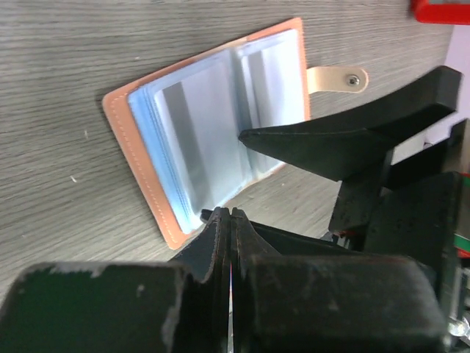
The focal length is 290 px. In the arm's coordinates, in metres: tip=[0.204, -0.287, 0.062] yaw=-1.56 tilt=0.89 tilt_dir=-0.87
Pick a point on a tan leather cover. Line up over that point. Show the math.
Tan leather cover: pixel (118, 112)
Going straight down, the gripper lands at: (180, 189)
Offset right in the picture ≈ -0.030 m
Offset up in the picture ≈ 0.050 m
Picture right, in the arm's axes = (cos(yaw), sin(yaw)) = (cos(-1.56), sin(-1.56)) = (0.011, -1.000)
Picture up, in the arm's axes = (-sin(yaw), cos(yaw)) = (1.000, 0.011)
Move = offset right × picture right + offset up × picture up = -0.030 × (0.011, -1.000) + 0.050 × (1.000, 0.011) = (0.050, 0.031) m
New position = tip + move = (0.204, -0.287) + (0.050, 0.031) = (0.254, -0.256) m
Distance to move = √(0.050² + 0.031²) = 0.059 m
Lined up before the move (within 0.02 m)? 0.059 ≥ 0.02, so no
